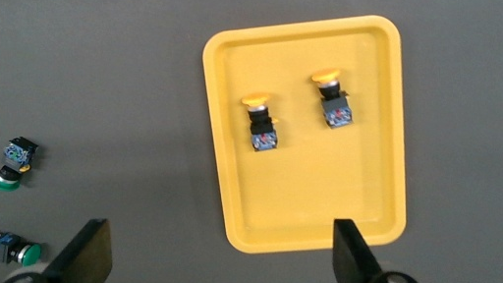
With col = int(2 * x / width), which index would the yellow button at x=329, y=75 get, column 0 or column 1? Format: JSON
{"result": "column 1"}
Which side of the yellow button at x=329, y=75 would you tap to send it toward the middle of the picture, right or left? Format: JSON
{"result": "right"}
